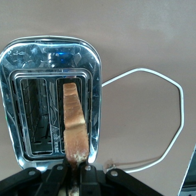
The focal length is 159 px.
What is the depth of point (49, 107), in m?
0.250
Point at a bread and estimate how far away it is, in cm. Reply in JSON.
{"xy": [75, 122], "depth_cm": 14.1}
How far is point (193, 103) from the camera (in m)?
0.499
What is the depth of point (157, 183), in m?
0.621
